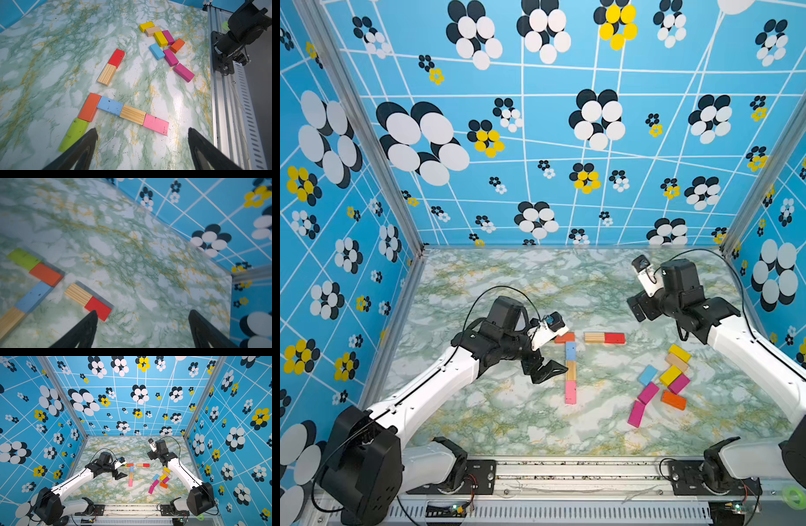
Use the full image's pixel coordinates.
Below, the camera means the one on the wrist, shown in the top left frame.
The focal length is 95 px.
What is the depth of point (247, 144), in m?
0.243
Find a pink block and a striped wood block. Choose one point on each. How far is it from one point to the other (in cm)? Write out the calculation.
Pink block: pixel (156, 123), depth ~ 22.9 cm
Striped wood block: pixel (132, 115), depth ~ 23.3 cm
Gap across the image ~ 6.0 cm
Depth gap = 23.3 - 22.9 = 0.4 cm
Straight-line distance = sqrt(gap across the image**2 + depth gap**2) = sqrt(6.0**2 + 0.4**2) = 6.0 cm
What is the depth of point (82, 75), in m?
0.278
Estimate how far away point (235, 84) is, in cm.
32.0
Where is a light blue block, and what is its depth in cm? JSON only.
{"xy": [110, 107], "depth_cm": 23.4}
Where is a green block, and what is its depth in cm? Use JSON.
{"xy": [73, 134], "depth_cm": 20.2}
